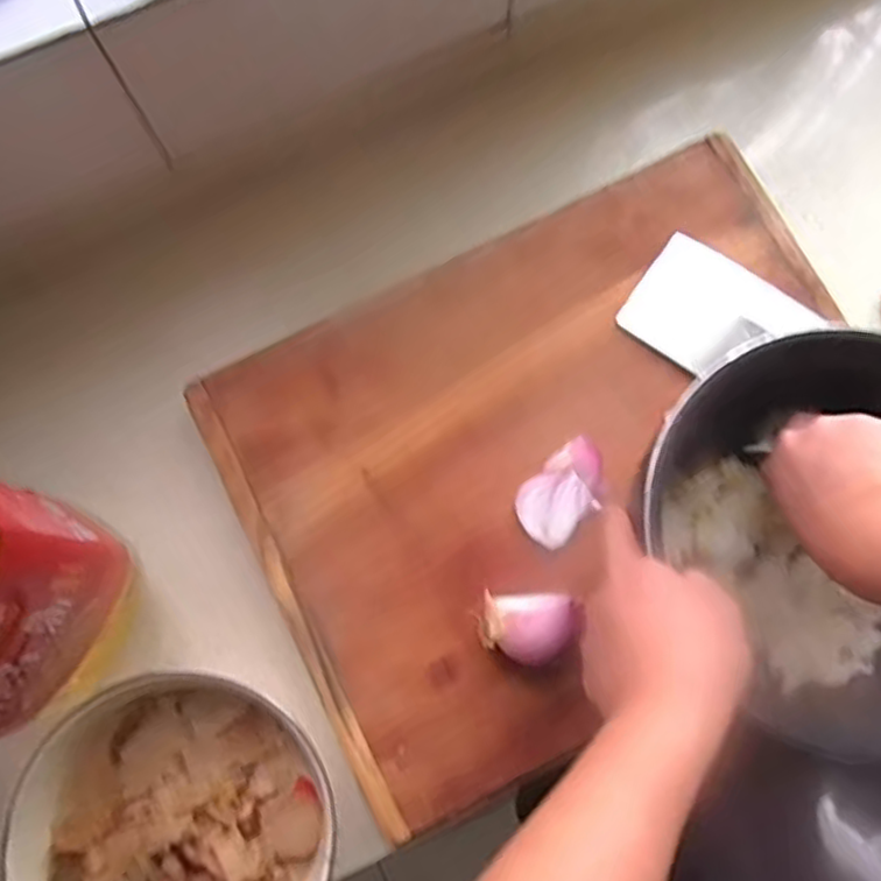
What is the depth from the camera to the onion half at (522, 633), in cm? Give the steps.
Edges: (479, 628), (577, 628)
Real size parallel to the image plane ≈ 6.8 cm
Size in the image = 577 - 479 = 98 px
Focal length ≈ 780 px
Distance from the camera = focal length * real size / size in the image = 780 * 6.8 / 98 = 54.1 cm
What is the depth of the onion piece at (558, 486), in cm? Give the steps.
Edges: (524, 531), (599, 456)
Real size parallel to the image plane ≈ 7.9 cm
Size in the image = sqrt((599 - 524)^2 + (531 - 456)^2) = 106 px
Distance from the camera = focal length * real size / size in the image = 780 * 7.9 / 106 = 58.1 cm
